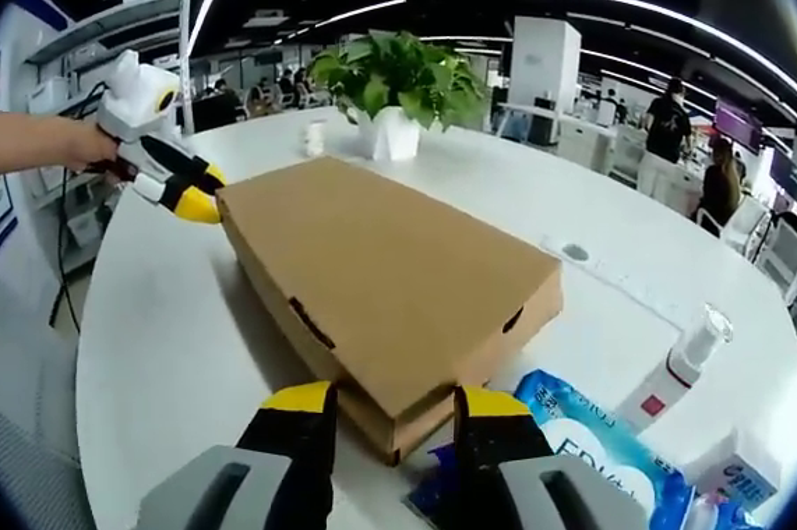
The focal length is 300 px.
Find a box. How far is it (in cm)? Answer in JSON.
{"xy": [402, 299], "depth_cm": 13.9}
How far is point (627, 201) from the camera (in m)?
0.57
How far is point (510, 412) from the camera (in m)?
0.08
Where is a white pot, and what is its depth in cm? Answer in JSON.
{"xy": [390, 138], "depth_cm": 61.4}
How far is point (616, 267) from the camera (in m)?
0.33
